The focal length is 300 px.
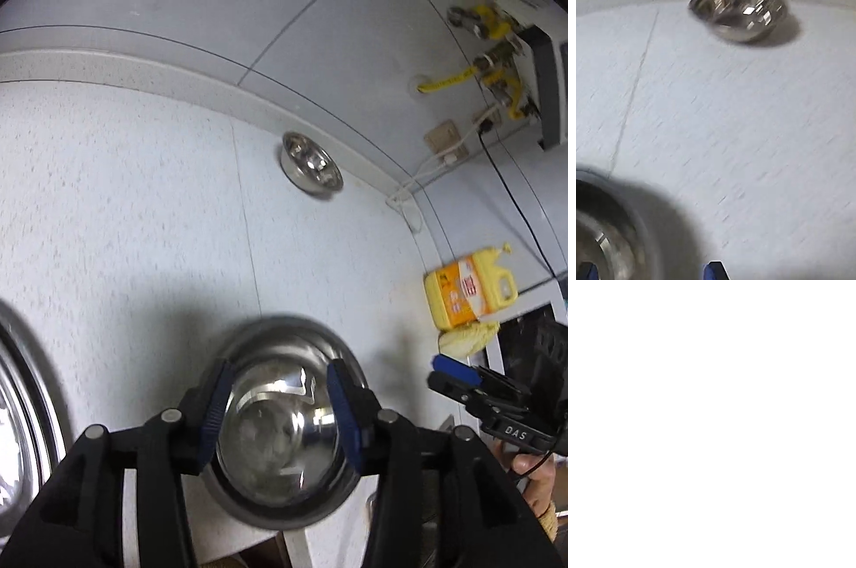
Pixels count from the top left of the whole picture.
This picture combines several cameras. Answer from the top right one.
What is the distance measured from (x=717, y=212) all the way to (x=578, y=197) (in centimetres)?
10.7

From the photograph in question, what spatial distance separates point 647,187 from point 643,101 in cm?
10.2

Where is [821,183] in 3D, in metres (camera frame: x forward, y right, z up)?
(0.238, 0.090, -0.033)

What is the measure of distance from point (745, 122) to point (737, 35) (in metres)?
0.129

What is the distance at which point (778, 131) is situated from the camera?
270 millimetres

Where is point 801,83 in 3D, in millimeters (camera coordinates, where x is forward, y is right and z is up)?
(307, 93, 62)

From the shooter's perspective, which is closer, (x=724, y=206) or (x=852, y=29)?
(x=724, y=206)

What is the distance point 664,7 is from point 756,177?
313 millimetres

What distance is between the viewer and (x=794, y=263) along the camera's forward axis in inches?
7.91

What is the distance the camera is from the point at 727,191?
0.779 feet

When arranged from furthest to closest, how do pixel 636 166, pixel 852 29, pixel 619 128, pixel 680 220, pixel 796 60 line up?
pixel 852 29
pixel 796 60
pixel 619 128
pixel 636 166
pixel 680 220

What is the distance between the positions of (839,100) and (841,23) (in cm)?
16.5

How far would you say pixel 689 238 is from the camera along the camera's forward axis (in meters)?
0.215

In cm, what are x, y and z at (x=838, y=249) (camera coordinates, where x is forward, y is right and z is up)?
(20.5, 9.8, -7.8)

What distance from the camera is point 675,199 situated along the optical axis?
23.5cm

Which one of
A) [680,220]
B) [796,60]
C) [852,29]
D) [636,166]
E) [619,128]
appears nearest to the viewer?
[680,220]

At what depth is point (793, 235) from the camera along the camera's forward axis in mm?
214

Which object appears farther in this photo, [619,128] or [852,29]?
[852,29]

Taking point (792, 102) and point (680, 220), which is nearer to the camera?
point (680, 220)

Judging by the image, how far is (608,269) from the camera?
186 mm

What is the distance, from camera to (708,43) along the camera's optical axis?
35.5cm

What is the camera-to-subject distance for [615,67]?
1.125 feet
